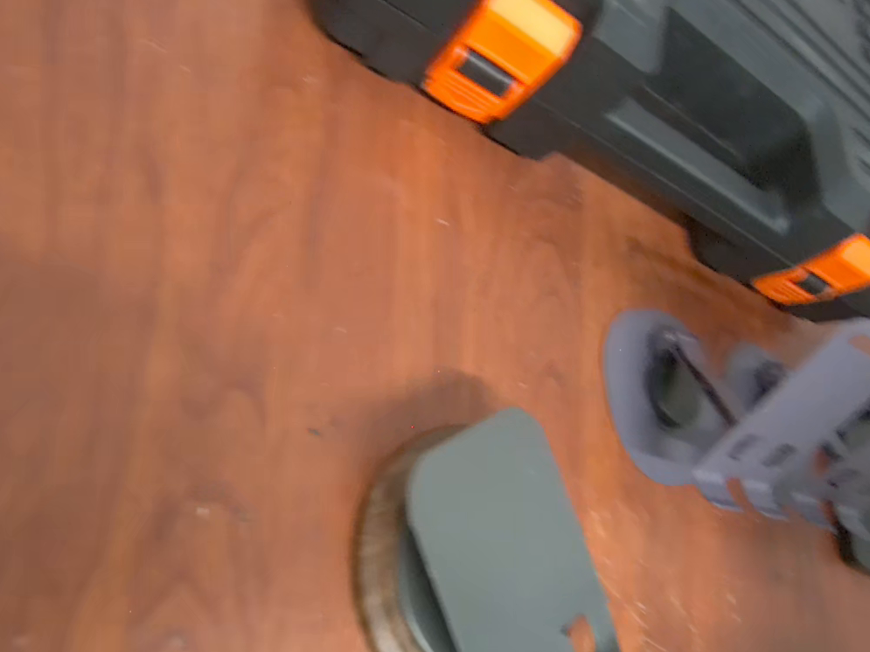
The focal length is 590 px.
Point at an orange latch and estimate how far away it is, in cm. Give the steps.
Location: (518, 37)
Opposite edges: (463, 27), (542, 83)
Size in pixels = sqrt((542 - 463)^2 + (83 - 27)^2) = 97 px
Actual size: about 3.7 cm
Distance = focal length * actual size / size in pixels = 590 * 3.7 / 97 = 22.5 cm
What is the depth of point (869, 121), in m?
0.310
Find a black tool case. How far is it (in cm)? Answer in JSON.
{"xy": [727, 94], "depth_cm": 27.5}
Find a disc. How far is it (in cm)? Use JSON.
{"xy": [395, 605], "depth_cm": 18.8}
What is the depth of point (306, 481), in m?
0.195
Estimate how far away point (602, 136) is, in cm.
25.2
